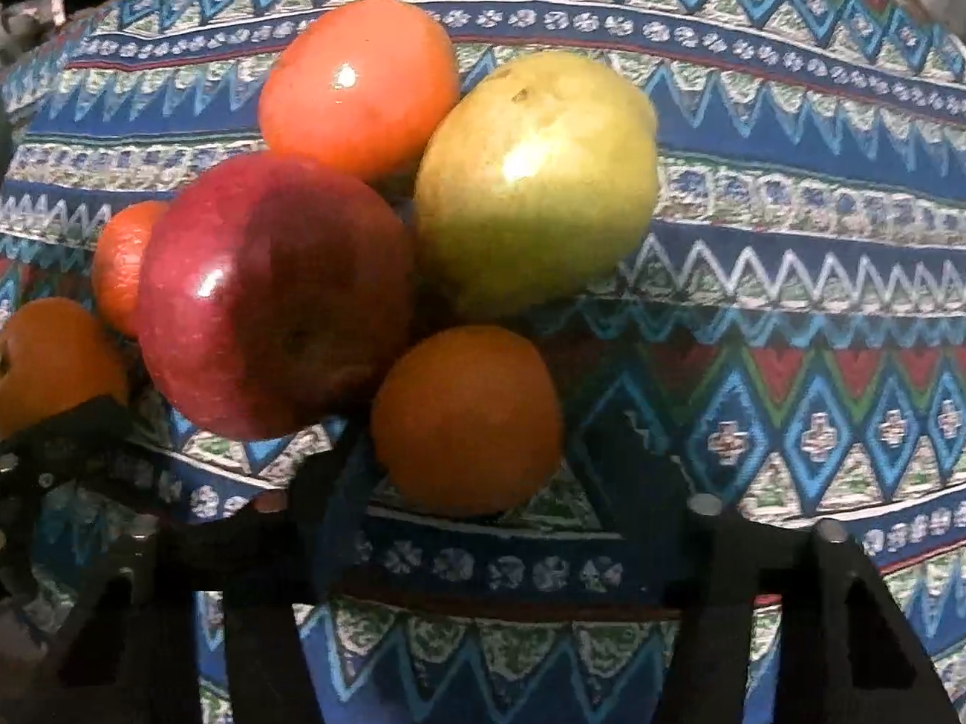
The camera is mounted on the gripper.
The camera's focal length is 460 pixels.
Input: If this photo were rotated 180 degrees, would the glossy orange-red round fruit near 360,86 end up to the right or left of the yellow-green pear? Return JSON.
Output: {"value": "right"}
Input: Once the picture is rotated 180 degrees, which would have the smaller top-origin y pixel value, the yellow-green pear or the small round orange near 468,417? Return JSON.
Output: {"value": "the small round orange"}
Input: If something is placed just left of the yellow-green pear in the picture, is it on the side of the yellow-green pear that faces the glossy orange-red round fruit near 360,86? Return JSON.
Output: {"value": "yes"}
